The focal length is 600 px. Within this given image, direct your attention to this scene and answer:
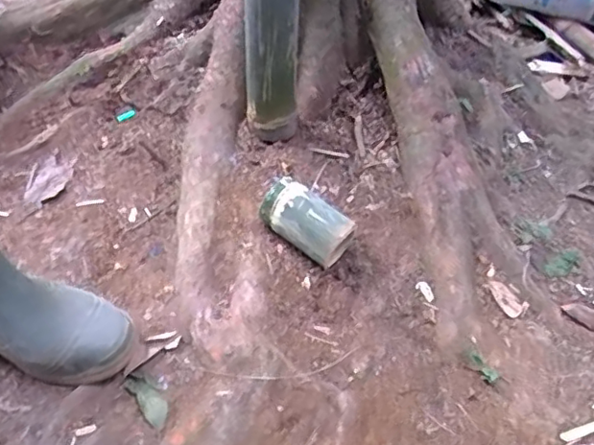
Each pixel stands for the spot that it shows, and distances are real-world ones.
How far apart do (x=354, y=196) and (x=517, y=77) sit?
1.437ft

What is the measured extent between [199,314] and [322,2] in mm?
472

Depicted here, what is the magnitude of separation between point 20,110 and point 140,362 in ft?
1.613

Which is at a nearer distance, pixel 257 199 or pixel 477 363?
pixel 477 363

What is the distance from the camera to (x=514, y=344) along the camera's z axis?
0.648 meters

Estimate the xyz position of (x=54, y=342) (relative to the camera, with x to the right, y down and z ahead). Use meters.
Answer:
(-0.228, 0.113, 0.567)

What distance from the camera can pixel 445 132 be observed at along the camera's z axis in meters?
0.763

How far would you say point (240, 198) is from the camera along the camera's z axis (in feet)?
2.414

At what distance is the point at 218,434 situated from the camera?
1.768 feet

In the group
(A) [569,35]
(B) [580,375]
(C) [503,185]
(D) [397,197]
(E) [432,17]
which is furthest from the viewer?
(A) [569,35]

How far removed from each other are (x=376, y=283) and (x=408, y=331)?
2.58 inches

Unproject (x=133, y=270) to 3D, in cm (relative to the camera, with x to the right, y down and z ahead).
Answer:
(-19.1, 5.7, 70.5)

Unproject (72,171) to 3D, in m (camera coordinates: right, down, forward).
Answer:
(-0.302, -0.069, 0.814)

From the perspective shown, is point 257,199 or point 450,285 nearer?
point 450,285

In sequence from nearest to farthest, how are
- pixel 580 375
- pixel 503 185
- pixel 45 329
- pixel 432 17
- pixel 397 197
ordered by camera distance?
1. pixel 45 329
2. pixel 580 375
3. pixel 397 197
4. pixel 503 185
5. pixel 432 17

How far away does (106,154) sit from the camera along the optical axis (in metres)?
0.830

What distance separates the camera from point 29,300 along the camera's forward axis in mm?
571

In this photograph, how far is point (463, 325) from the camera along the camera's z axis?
638mm

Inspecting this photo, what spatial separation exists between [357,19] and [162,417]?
23.63 inches

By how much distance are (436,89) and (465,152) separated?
0.112 metres

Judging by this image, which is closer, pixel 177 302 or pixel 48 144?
pixel 177 302

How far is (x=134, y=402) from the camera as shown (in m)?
0.582

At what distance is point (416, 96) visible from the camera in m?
0.789
